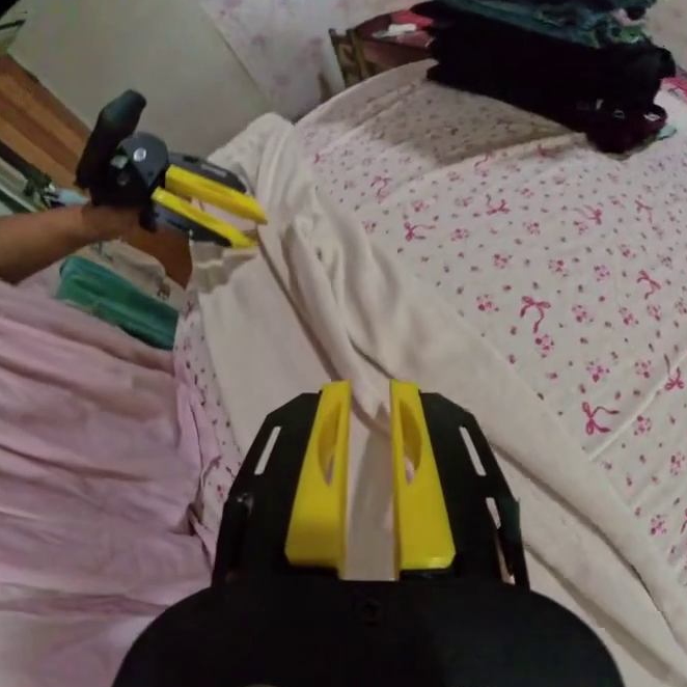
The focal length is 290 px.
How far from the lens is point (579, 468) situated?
0.502 feet

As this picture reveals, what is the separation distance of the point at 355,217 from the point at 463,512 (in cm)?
32.5

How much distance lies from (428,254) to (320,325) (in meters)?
0.127

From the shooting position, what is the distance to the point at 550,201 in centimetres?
25.4

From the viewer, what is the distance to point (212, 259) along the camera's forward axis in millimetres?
383

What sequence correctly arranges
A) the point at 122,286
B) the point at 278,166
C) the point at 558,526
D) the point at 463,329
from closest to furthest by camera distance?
the point at 558,526
the point at 463,329
the point at 278,166
the point at 122,286

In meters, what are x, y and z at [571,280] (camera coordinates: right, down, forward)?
(0.206, -0.065, 0.216)

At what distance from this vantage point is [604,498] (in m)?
0.137

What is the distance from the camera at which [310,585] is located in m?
0.043

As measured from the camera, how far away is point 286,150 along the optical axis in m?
0.476

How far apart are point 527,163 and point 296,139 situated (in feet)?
1.337

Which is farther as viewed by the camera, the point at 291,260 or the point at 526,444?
the point at 291,260

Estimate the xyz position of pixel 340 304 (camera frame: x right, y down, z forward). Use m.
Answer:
(-0.003, -0.037, 0.279)

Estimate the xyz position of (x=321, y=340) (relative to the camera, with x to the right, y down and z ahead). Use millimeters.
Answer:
(-21, -3, 269)

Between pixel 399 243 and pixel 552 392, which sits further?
pixel 399 243

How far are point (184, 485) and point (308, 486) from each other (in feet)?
0.876

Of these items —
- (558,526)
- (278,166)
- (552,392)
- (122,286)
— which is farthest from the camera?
(122,286)

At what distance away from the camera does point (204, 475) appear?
0.273 m

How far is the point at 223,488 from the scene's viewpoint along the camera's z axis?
259 mm

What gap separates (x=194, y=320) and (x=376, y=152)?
0.348 m

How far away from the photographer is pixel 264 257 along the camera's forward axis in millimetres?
346

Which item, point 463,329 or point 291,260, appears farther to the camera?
point 291,260
